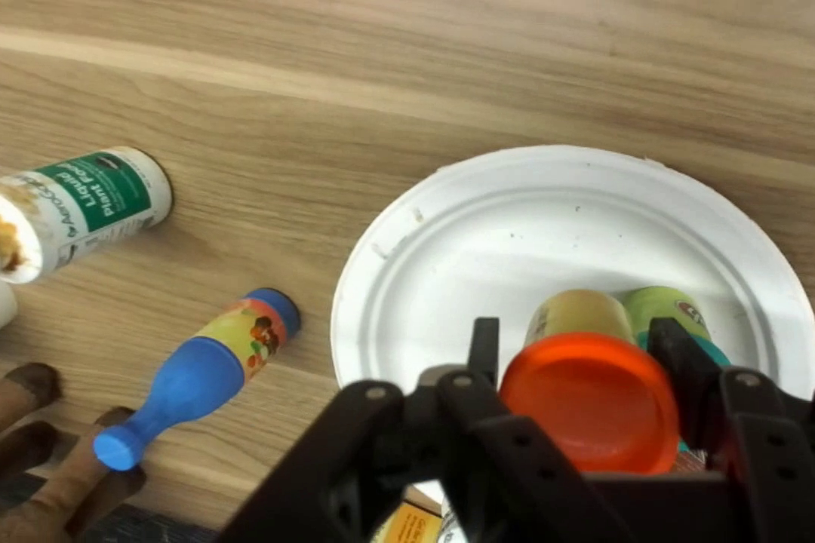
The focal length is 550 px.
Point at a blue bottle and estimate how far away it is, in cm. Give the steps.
Position in the image: (219, 359)
Opposite edges: (110, 467), (283, 295)
Span in the image = sqrt((283 - 110)^2 + (467 - 295)^2) = 244 px
True span: about 10.7 cm
Distance = focal length * true span / span in the image = 550 * 10.7 / 244 = 24.1 cm
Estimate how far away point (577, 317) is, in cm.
16.3
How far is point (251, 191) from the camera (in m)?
0.27
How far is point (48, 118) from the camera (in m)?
0.28
